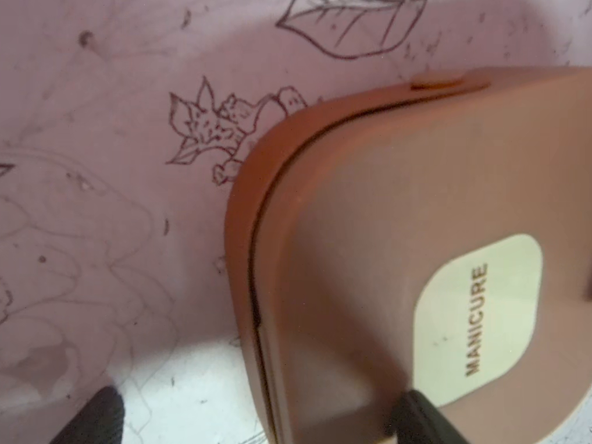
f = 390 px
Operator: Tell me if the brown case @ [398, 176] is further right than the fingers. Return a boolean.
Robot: true
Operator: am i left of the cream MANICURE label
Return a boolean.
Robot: true
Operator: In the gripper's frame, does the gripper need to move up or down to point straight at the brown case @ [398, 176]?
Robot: up
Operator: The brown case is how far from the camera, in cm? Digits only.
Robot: 7.5
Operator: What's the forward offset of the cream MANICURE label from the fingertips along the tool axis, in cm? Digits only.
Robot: 1.0
